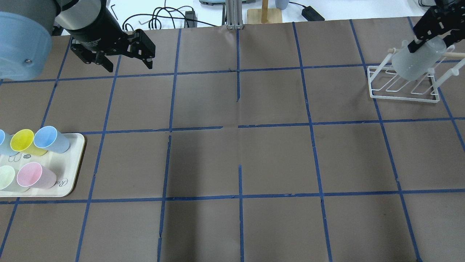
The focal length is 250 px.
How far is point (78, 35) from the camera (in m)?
0.407
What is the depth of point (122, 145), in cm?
87.7
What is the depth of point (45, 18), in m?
0.291
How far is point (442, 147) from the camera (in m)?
0.817
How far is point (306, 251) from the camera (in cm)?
71.3
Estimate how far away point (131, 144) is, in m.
0.877
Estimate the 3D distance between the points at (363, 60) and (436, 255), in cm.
66.9
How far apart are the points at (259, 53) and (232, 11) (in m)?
0.189
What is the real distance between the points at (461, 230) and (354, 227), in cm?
29.6
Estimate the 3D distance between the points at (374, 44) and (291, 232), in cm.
78.1
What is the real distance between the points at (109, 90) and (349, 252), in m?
0.983
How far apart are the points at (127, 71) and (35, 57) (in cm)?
78.1
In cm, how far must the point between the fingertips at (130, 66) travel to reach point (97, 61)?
6.7
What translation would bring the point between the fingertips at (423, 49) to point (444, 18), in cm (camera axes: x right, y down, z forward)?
-3.4, -2.6, -9.7
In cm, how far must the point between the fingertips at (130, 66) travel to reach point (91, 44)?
13.9
